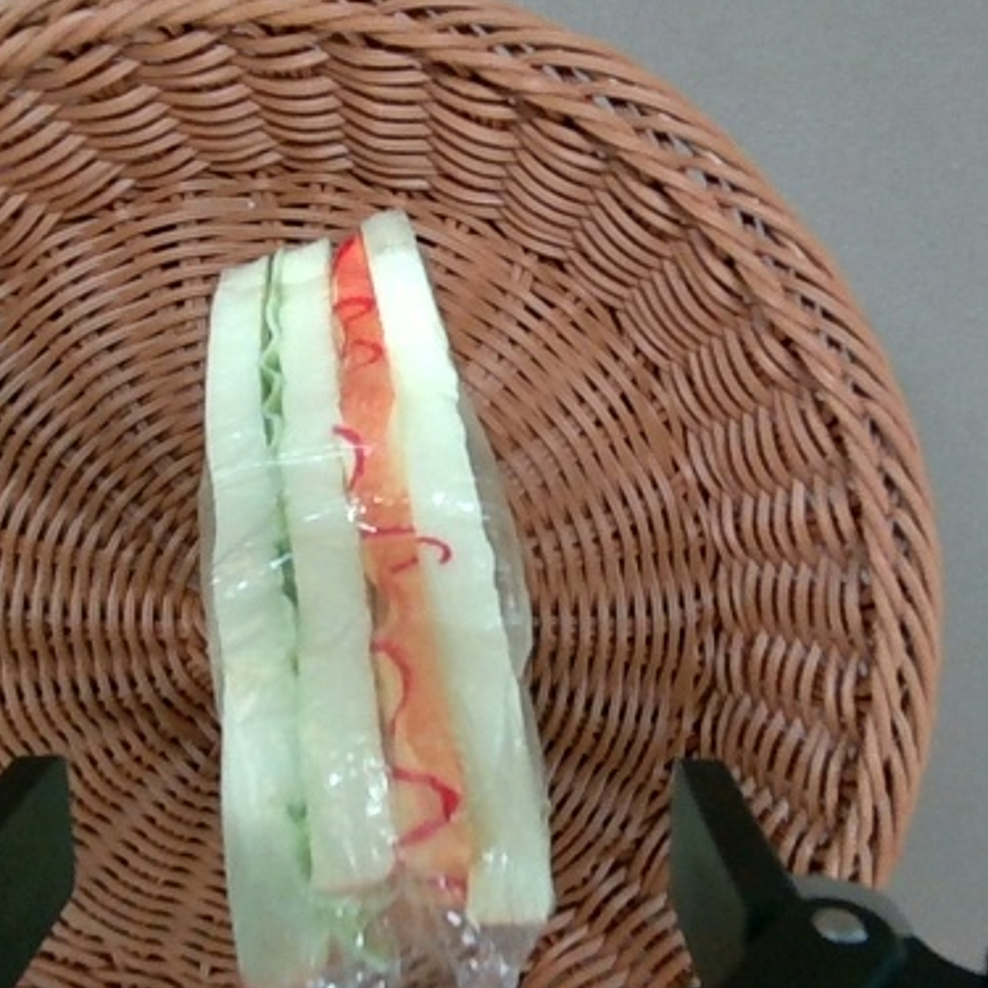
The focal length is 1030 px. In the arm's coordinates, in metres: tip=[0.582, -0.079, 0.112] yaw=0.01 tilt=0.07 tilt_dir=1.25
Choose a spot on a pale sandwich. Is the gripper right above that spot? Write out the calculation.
Pale sandwich: pixel (370, 673)
Going straight down, the gripper lands at: (379, 775)
Error right in the picture: about -0.002 m
Error up in the picture: about 0.016 m
Picture right, in the arm's axes = (cos(yaw), sin(yaw)) = (cos(0.01), sin(0.01)) = (1.000, 0.010)
Picture up, in the arm's axes = (-sin(yaw), cos(yaw)) = (-0.010, 1.000)
Move = error right * picture right + error up * picture up = -0.002 * (1.000, 0.010) + 0.016 * (-0.010, 1.000) = (-0.002, 0.016) m
Goal = tip + move = (0.582, -0.079) + (-0.002, 0.016) = (0.580, -0.063) m
Distance to move = sqrt((-0.002)^2 + 0.016^2) = 0.016 m
Lined up (within 0.02 m)? 0.016 < 0.02, so yes
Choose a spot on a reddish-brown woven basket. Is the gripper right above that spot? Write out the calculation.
Reddish-brown woven basket: pixel (712, 438)
Going straight down, the gripper lands at: (379, 775)
Error right in the picture: about 0.077 m
Error up in the picture: about 0.045 m
Picture right, in the arm's axes = (cos(yaw), sin(yaw)) = (cos(0.01), sin(0.01)) = (1.000, 0.010)
Picture up, in the arm's axes = (-sin(yaw), cos(yaw)) = (-0.010, 1.000)
Move = error right * picture right + error up * picture up = 0.077 * (1.000, 0.010) + 0.045 * (-0.010, 1.000) = (0.077, 0.046) m
Goal = tip + move = (0.582, -0.079) + (0.077, 0.046) = (0.659, -0.033) m
Distance to move = sqrt(0.077^2 + 0.046^2) = 0.090 m
Lined up (within 0.02 m)? 0.090 >= 0.02, so no
